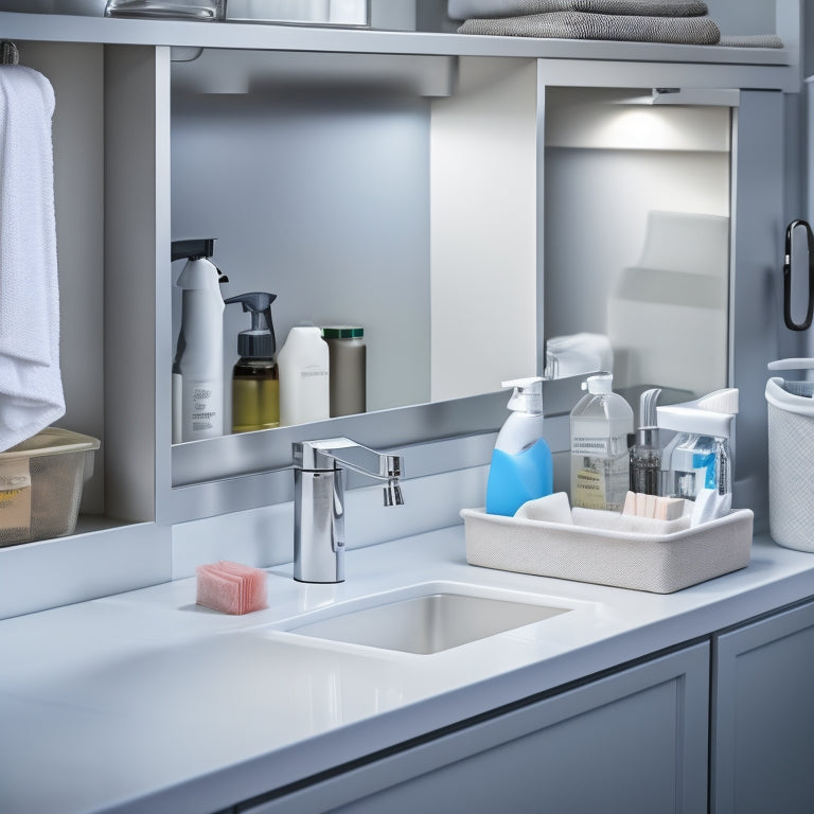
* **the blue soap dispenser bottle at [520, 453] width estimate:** 0.07 m
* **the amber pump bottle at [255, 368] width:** 0.06 m
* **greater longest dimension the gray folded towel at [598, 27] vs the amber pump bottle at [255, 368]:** The gray folded towel
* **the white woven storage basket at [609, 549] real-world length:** 0.35 m
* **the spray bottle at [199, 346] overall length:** 0.25 m
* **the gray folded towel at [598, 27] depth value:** 2.57 m
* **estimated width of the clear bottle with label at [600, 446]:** 0.08 m
